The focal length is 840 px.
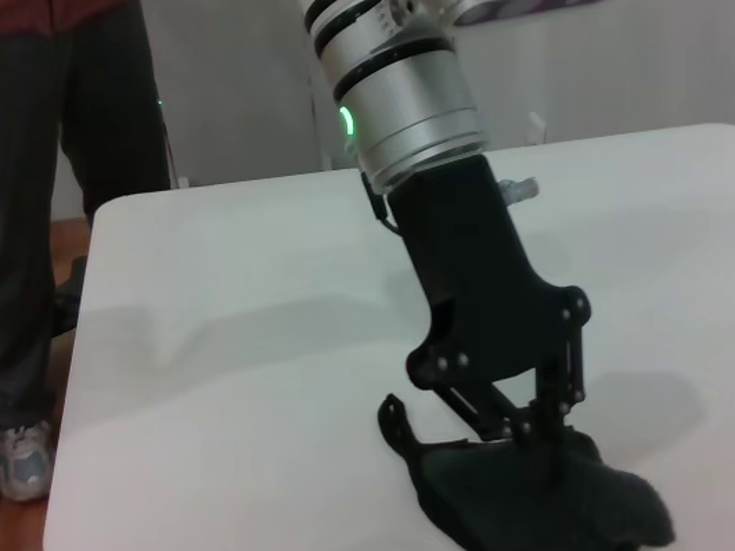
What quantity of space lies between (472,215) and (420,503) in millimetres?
135

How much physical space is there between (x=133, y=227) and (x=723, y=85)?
0.759 metres

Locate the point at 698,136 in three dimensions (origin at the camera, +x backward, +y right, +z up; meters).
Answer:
(-0.739, 0.293, 0.123)

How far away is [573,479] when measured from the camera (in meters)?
0.337

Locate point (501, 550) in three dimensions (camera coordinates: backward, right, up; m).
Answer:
(-0.338, 0.055, -0.112)

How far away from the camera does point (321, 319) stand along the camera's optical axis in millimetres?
532

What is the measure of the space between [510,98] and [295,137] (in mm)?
450

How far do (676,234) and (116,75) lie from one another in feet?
2.965

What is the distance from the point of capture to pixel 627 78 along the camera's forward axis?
124.2cm

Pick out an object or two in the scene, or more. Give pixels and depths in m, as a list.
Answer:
- rag (544, 525): 0.337 m

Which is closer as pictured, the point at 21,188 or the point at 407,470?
the point at 407,470

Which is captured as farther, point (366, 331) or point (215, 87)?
point (215, 87)

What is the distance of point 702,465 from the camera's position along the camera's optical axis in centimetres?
40.9

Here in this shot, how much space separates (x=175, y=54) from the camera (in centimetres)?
163.5

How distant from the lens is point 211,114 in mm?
1711

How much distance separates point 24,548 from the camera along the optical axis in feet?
4.245

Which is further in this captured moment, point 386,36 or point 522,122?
point 522,122

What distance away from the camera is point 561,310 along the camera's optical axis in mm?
340
